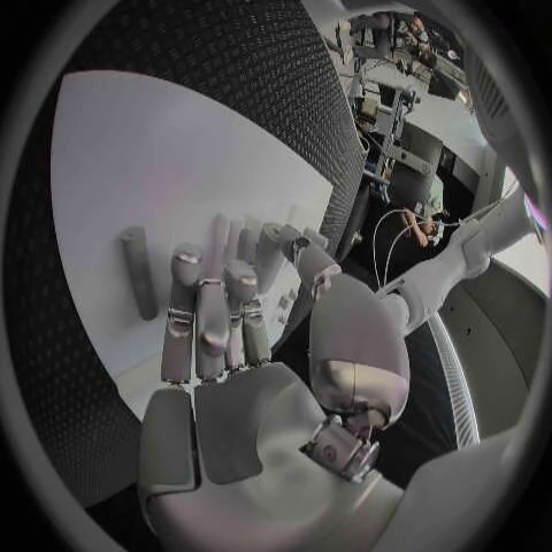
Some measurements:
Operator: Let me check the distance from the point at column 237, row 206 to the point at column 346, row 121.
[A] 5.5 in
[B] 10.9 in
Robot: B
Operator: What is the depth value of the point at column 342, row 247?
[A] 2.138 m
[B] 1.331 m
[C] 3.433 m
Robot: B
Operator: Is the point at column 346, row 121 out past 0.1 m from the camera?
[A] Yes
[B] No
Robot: A
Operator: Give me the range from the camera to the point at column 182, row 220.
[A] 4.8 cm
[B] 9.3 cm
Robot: B
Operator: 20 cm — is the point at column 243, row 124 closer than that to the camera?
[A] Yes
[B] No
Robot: A
